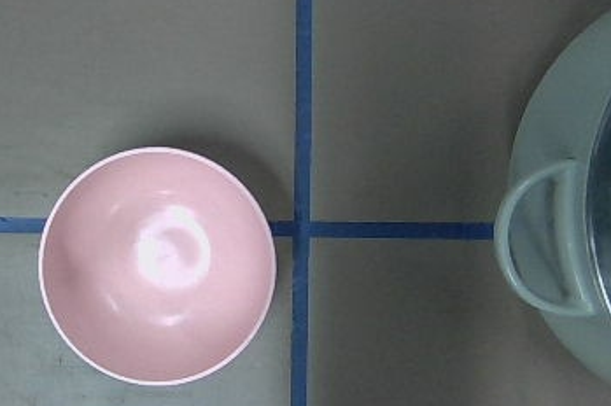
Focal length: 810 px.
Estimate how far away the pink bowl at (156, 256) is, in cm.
46.1
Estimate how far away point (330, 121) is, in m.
0.502
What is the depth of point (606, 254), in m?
0.366
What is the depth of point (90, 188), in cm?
47.4
